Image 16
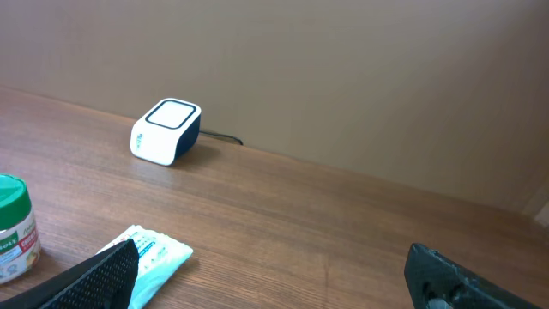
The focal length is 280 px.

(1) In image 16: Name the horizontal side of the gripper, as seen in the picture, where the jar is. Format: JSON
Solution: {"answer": "left"}
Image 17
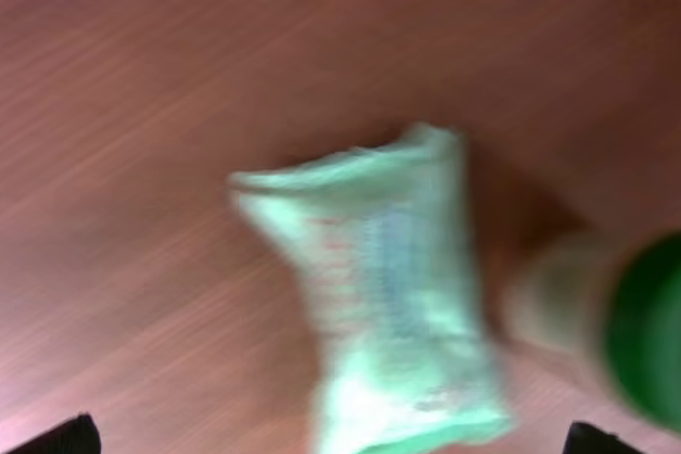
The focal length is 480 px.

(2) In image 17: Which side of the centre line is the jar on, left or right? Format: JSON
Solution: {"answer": "right"}
